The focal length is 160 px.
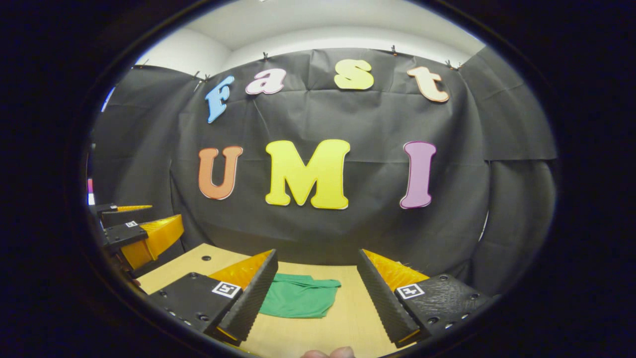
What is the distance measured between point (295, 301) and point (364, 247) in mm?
392

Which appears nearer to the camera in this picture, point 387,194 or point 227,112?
point 387,194

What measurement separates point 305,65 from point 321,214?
0.87m

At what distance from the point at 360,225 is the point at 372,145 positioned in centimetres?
36.4

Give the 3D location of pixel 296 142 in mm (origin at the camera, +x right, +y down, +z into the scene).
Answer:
(-90, -185, 625)

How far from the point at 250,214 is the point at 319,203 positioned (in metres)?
0.31

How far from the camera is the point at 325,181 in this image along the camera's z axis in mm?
604

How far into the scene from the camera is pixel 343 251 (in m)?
0.64

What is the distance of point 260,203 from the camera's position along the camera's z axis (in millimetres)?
641

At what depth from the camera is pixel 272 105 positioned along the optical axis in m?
0.64

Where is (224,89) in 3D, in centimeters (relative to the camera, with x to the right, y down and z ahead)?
(-60.1, -67.9, 70.4)

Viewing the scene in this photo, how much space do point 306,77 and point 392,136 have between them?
53.8cm

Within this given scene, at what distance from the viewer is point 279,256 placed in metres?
0.67

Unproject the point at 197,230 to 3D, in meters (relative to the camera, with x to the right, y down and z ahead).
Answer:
(-0.720, 0.321, 0.694)

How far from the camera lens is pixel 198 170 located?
0.68m

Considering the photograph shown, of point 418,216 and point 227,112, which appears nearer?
point 418,216

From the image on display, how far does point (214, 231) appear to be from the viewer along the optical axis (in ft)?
2.21

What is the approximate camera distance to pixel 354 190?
1.946 feet

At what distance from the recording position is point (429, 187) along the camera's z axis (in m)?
0.54

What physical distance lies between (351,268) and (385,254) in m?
0.18
